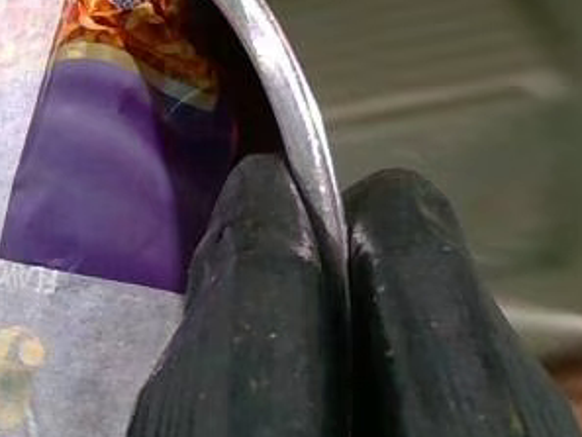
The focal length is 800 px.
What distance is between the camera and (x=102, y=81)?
115 millimetres

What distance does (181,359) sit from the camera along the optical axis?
6.5 cm

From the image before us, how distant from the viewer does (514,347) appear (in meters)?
0.065

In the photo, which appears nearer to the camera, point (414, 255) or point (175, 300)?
point (414, 255)

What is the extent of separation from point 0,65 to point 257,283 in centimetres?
7.2

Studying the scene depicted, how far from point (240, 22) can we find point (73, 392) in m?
0.055

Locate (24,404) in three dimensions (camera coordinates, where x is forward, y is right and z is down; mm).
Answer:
(108, -36, 25)

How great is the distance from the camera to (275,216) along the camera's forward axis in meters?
0.082

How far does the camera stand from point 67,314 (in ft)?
0.356

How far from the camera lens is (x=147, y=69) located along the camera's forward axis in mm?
118

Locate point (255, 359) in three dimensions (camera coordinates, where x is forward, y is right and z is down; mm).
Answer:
(62, -3, 11)

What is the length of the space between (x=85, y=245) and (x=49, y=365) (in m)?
0.017

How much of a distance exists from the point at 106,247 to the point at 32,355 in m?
0.018

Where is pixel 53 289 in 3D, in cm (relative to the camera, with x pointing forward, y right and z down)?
(10.9, -3.3, 1.0)

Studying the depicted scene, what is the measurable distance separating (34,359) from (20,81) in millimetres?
41

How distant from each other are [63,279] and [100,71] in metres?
0.031

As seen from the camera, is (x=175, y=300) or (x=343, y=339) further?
(x=175, y=300)

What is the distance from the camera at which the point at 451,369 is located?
0.200 ft

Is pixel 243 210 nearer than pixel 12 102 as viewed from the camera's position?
Yes

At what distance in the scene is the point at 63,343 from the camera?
0.108 metres

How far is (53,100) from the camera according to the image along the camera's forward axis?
0.372 feet
